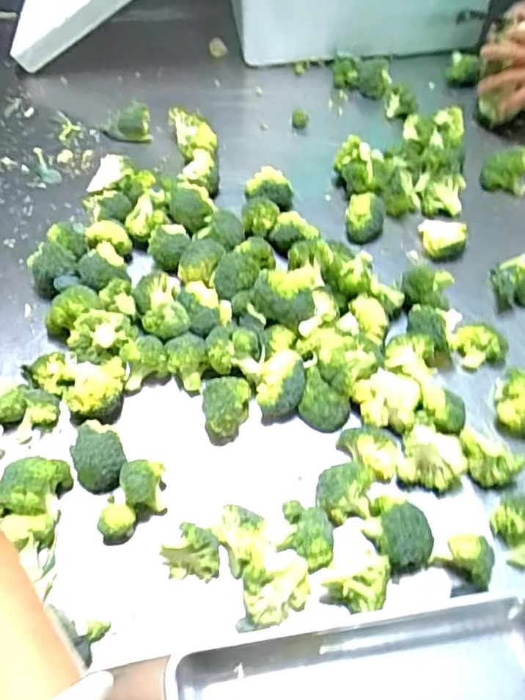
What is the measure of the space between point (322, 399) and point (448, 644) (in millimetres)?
242

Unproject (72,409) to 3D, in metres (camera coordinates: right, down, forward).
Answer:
(-0.185, 0.057, 0.532)

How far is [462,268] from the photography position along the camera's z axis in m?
0.717

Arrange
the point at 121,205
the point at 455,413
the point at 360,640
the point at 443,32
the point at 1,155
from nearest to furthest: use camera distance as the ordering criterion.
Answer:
the point at 360,640 < the point at 455,413 < the point at 121,205 < the point at 1,155 < the point at 443,32

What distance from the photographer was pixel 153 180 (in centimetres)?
70.5

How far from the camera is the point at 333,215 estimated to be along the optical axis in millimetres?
745

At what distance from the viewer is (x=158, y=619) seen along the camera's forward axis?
17.89 inches

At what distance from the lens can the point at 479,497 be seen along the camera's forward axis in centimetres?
51.3

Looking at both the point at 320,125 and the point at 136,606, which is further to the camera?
the point at 320,125

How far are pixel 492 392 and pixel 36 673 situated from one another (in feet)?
1.597

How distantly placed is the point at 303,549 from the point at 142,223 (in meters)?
0.423

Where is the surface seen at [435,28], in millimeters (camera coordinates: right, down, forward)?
(295, -550, 934)

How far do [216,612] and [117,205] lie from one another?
48.0 centimetres

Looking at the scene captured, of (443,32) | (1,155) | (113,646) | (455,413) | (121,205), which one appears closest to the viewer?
(113,646)

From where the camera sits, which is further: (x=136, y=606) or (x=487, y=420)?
(x=487, y=420)

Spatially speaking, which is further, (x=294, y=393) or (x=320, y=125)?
(x=320, y=125)

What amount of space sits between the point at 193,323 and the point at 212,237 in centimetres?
13.9

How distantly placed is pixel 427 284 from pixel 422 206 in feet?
0.548

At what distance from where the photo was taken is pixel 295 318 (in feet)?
1.872

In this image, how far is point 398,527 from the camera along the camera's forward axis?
449 millimetres

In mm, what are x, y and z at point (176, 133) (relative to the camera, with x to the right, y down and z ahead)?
(-124, -313, 789)

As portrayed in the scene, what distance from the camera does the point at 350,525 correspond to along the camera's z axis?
50.0 centimetres

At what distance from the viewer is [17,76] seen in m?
0.912
